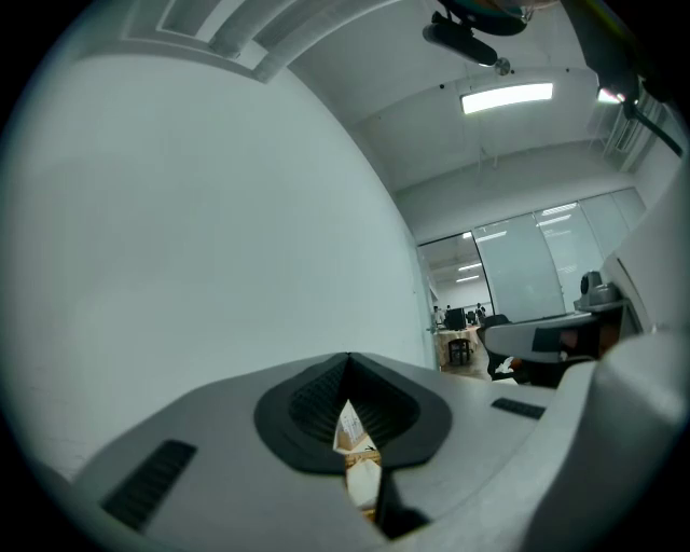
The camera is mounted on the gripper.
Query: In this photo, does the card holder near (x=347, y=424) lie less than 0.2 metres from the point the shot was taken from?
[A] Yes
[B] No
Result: B
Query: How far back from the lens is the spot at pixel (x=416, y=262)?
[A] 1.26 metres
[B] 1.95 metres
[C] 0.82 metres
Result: B
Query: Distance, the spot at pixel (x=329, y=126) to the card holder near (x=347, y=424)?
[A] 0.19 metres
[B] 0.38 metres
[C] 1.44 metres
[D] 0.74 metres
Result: C
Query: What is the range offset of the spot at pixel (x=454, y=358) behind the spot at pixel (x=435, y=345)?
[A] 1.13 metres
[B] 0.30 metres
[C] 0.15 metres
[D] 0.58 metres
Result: A
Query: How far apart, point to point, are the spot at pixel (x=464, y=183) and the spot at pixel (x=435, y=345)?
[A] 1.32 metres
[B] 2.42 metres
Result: B
